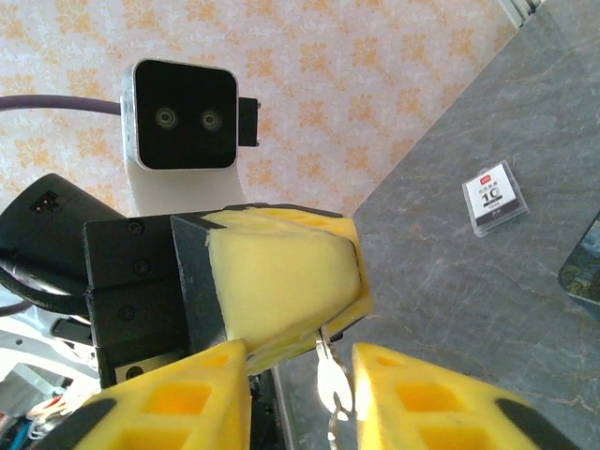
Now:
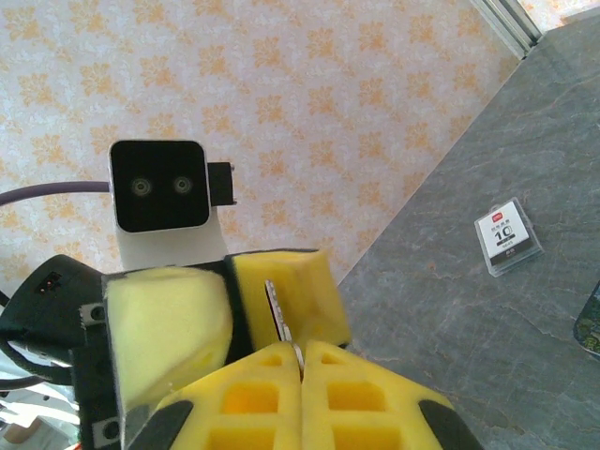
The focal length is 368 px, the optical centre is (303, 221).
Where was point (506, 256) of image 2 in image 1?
[492, 216]
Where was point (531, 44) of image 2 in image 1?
[529, 12]
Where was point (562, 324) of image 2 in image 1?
[543, 280]
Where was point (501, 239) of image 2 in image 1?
[487, 200]
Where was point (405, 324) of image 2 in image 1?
[387, 284]
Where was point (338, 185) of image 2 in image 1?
[327, 147]
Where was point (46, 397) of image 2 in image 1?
[19, 341]
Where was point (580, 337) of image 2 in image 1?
[564, 283]
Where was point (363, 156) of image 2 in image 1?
[353, 118]
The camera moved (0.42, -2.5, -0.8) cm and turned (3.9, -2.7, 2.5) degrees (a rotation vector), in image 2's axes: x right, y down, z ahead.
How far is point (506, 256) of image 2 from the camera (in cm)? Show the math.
Match in image 1: (492, 216)
Lens distortion: small
With the camera's turn undone = (492, 216) rotated by (-3.9, 2.7, -2.5) degrees = (515, 232)
Shift in y = 232 − 256 = -24 px
Pixels from centre = 232 − 221 = 11 px
Depth = (focal length × move down − pixels from centre × move ahead) ÷ shift = (368 × (-2.5) − 11 × (-0.8)) ÷ (-24) = (-920 − (-8.8)) ÷ (-24) = -911.2 ÷ (-24) = 38.0 cm
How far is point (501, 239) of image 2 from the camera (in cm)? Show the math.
Match in image 1: (487, 200)
Lens distortion: small
With the camera's turn undone = (487, 200) rotated by (-3.9, 2.7, -2.5) degrees = (508, 216)
Shift in y = 216 − 239 = -23 px
Pixels from centre = 216 − 221 = -5 px
Depth = (focal length × move down − pixels from centre × move ahead) ÷ shift = (368 × (-2.5) − (-5) × (-0.8)) ÷ (-23) = (-920 − 4) ÷ (-23) = -924 ÷ (-23) = 40.2 cm
